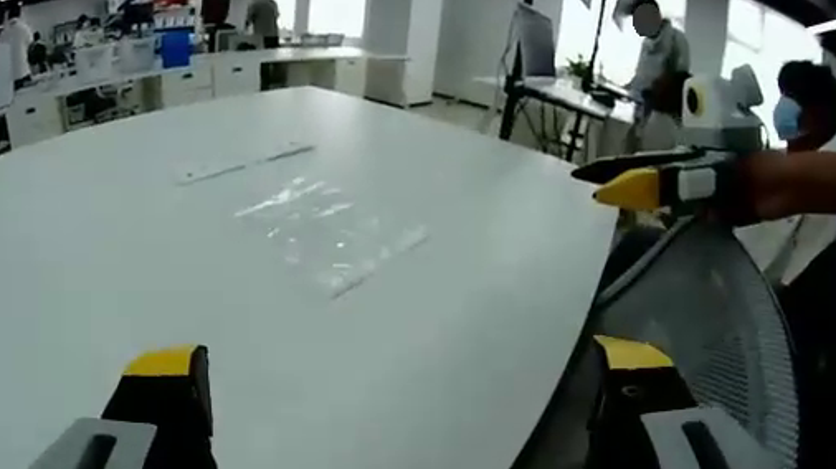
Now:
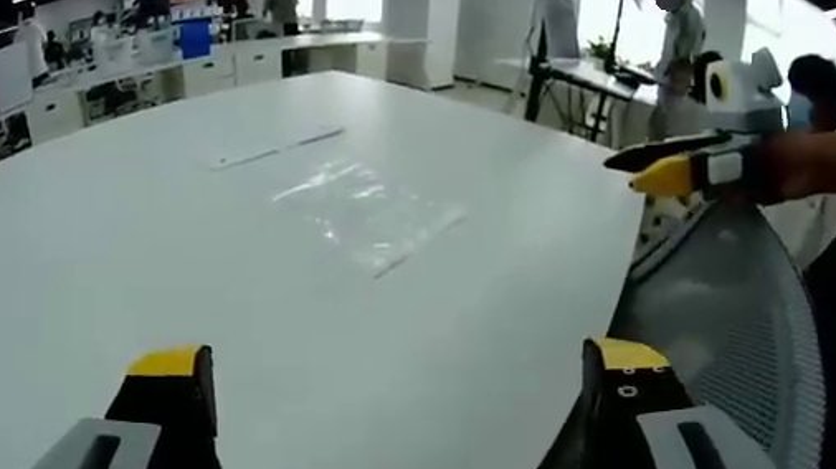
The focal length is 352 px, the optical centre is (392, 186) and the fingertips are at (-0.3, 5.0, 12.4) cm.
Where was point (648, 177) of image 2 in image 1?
[613, 189]
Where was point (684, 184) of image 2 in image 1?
[652, 198]
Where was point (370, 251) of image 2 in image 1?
[330, 271]
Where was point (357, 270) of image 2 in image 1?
[319, 288]
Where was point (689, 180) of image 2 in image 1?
[658, 195]
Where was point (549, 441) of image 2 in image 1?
[517, 451]
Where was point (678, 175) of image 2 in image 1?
[646, 189]
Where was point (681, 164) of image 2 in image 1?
[649, 177]
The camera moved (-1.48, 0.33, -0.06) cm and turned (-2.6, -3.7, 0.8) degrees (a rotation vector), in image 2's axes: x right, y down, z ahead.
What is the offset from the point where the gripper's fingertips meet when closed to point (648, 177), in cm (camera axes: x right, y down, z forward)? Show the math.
Same point in image 1: (613, 189)
Lens distortion: too large to triangulate
Depth ≈ 20.2 cm
Right of the camera ≈ 18.3 cm
Down from the camera ≈ -0.6 cm
Offset = (right, down, depth) - fingertips = (18.3, -0.6, 20.2) - (-0.3, 5.0, 12.4) = (18.6, -5.6, 7.8) cm
Is that point where the fingertips would close? no
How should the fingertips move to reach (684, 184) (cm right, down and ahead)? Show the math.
Same point in image 1: (652, 198)
Lens distortion: too large to triangulate
Depth ≈ 18.6 cm
Right of the camera ≈ 20.9 cm
Down from the camera ≈ -0.2 cm
Offset = (right, down, depth) - fingertips = (20.9, -0.2, 18.6) - (-0.3, 5.0, 12.4) = (21.2, -5.2, 6.2) cm
Is that point where the fingertips would close? no
